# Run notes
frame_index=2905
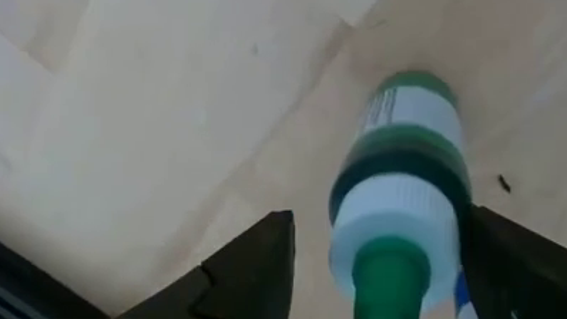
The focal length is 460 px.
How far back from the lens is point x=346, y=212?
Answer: Approx. 96mm
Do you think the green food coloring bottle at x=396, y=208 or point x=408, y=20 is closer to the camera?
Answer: The green food coloring bottle at x=396, y=208
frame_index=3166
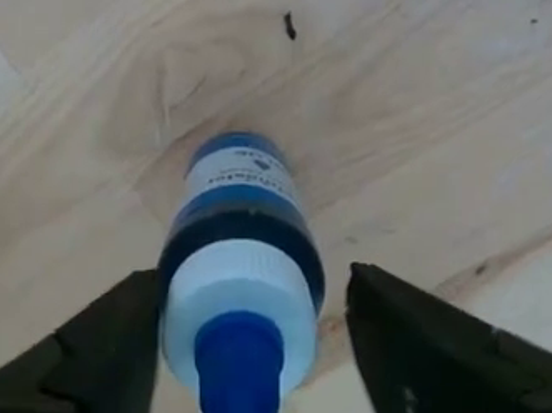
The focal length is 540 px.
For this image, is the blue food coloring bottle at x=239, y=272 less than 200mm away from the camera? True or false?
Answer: True
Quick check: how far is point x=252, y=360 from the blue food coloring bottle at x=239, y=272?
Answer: Approx. 16mm
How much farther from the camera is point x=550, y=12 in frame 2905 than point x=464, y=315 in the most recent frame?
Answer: 59mm
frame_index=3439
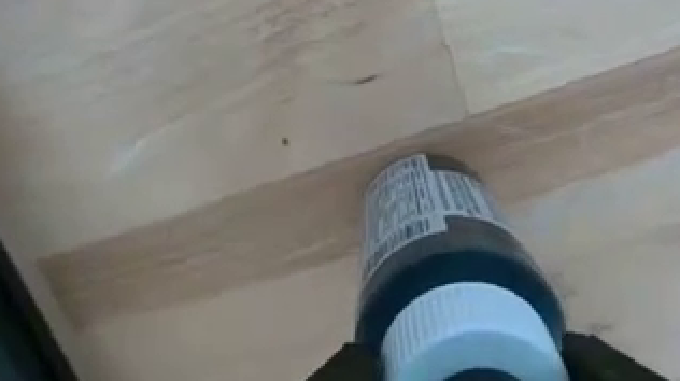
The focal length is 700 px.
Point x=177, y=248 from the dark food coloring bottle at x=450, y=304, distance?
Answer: Approx. 115mm
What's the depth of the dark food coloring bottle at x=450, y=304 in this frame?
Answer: Approx. 93mm
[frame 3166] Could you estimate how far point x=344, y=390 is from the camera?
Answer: Approx. 215mm
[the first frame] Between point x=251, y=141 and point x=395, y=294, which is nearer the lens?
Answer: Point x=395, y=294
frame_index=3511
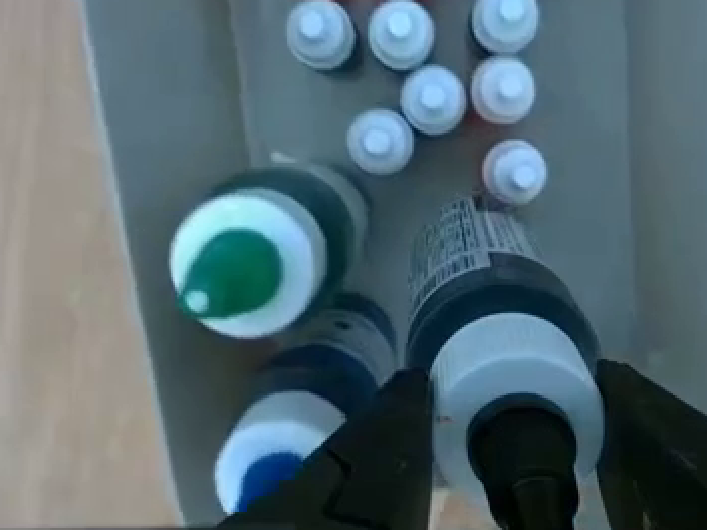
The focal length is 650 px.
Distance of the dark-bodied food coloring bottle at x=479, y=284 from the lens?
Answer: Approx. 111mm
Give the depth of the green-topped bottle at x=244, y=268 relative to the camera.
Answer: Approx. 118mm
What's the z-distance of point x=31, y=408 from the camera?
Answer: Approx. 249mm
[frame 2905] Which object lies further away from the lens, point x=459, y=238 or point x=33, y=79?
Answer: Point x=33, y=79
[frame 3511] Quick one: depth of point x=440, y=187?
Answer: Approx. 213mm
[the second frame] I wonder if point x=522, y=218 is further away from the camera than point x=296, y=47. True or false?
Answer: True
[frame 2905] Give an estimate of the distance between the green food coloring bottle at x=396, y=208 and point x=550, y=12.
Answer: Approx. 106mm
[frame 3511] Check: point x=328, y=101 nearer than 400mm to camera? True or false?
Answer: True
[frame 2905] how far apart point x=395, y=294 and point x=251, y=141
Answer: Approx. 127mm
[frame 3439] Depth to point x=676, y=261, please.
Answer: Approx. 181mm
